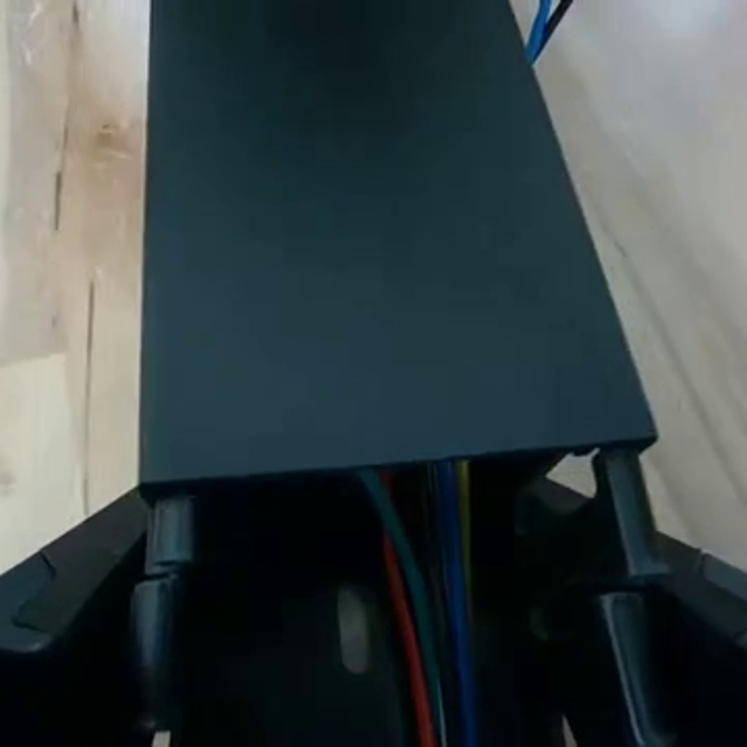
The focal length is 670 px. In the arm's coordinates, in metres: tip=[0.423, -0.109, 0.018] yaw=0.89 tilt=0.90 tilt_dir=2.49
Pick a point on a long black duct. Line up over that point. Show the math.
Long black duct: pixel (368, 247)
Where the gripper would land: (350, 496)
Error right in the image ≈ 0.002 m
Error up in the image ≈ 0.015 m
Image right, in the arm's axes = (cos(yaw), sin(yaw)) = (cos(0.89), sin(0.89)) = (0.629, 0.777)
Image up, in the arm's axes = (-sin(yaw), cos(yaw)) = (-0.777, 0.629)
Move = error right · image right + error up · image up = 0.002 · (0.629, 0.777) + 0.015 · (-0.777, 0.629) = (-0.010, 0.011) m
Target = tip + move = (0.423, -0.109) + (-0.010, 0.011) = (0.413, -0.098) m
Length of the move = √((-0.010)² + 0.011²) = 0.015 m
Lined up to begin with (within 0.02 m)? 0.015 < 0.02, so yes
